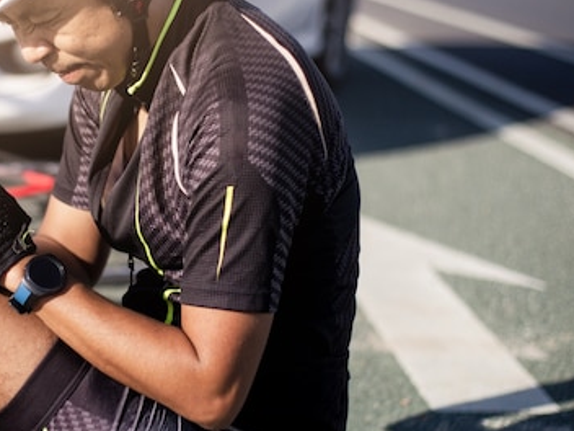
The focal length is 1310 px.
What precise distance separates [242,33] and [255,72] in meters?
0.11

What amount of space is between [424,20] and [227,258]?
12569 millimetres

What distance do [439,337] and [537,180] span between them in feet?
7.72

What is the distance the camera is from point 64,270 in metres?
2.46

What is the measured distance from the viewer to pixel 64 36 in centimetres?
252

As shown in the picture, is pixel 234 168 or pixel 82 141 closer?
pixel 234 168

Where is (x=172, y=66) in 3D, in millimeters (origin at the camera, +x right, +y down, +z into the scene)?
(-219, -285, 2508)

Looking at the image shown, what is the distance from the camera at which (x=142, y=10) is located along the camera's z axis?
2527 mm

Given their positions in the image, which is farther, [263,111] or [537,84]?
[537,84]

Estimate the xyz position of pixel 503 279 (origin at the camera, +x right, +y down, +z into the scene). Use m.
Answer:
(0.82, 0.25, 5.05)

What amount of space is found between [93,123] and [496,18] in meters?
12.5

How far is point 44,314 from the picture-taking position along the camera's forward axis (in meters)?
2.45

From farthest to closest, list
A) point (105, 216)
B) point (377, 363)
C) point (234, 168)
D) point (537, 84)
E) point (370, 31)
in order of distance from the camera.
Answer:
1. point (370, 31)
2. point (537, 84)
3. point (377, 363)
4. point (105, 216)
5. point (234, 168)

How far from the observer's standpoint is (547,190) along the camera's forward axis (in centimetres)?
641

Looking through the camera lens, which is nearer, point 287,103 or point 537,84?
point 287,103

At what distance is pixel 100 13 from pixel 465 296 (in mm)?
2650

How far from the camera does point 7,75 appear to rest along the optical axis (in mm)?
5275

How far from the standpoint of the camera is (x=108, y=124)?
266 centimetres

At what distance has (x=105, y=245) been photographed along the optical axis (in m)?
2.99

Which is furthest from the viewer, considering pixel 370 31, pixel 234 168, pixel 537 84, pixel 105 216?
pixel 370 31

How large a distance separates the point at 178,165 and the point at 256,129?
198mm

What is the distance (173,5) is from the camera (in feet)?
8.36

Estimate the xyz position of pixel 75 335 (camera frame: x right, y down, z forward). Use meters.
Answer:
(-0.39, 0.22, 2.43)
